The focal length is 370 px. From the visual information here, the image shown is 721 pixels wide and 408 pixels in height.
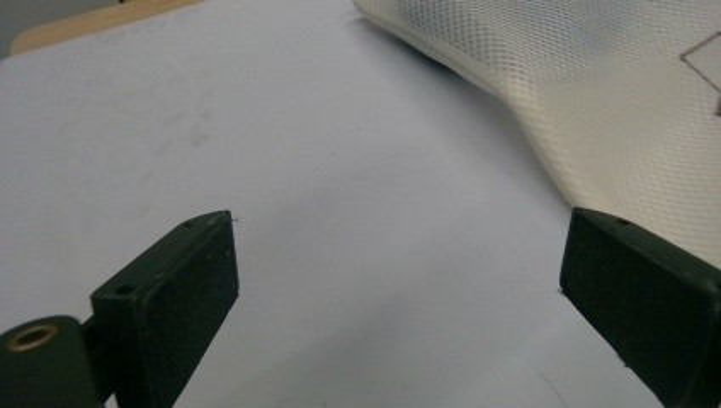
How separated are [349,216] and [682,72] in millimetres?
201

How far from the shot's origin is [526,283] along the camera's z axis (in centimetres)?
15.1

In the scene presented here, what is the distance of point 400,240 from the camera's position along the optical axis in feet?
0.551

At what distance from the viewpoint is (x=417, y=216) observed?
17.4 cm

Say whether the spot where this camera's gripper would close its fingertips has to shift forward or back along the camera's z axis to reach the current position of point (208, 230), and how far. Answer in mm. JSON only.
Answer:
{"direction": "back", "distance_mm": 31}

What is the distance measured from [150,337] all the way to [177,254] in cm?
1.7

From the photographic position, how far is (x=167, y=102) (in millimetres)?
241

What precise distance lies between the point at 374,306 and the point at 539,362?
6.4 centimetres

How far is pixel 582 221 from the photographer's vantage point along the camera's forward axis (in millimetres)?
88

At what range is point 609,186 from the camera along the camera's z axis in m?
0.168

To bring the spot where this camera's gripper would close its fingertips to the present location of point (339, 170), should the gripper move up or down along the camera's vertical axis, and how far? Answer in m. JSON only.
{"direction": "up", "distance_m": 0.025}

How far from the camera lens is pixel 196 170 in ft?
0.668

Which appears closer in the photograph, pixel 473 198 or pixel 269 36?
pixel 473 198

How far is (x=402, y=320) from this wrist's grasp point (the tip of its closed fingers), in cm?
5.2

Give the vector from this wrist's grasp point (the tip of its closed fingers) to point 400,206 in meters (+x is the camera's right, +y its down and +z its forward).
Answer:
(0.010, -0.006, 0.065)

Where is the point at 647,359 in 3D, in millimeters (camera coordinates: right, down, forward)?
(57, 31, 72)

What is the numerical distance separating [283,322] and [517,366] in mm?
91

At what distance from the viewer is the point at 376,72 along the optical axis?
241 millimetres

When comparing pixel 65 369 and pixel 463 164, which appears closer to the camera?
pixel 65 369

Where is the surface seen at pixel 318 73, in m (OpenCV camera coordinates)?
(-0.028, -0.087, 0.245)

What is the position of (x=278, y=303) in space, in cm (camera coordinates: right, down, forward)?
(-3.5, 4.2, 15.6)

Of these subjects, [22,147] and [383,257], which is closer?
[383,257]

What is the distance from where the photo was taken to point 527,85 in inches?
6.89

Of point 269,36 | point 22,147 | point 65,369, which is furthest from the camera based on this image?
point 269,36

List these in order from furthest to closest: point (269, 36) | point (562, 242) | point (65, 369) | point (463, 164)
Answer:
point (269, 36), point (463, 164), point (562, 242), point (65, 369)

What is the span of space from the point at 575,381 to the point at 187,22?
34.8 centimetres
